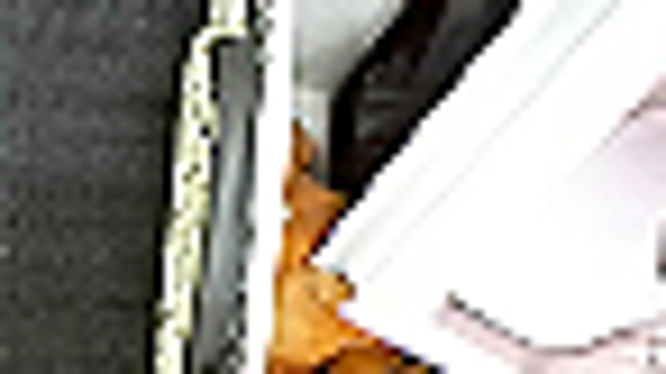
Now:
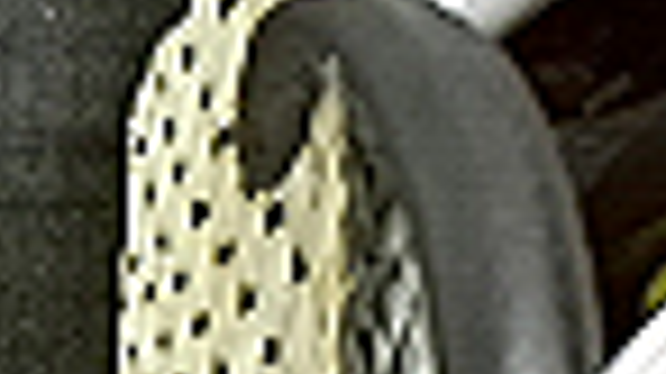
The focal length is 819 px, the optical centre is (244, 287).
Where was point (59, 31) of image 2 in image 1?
[144, 35]
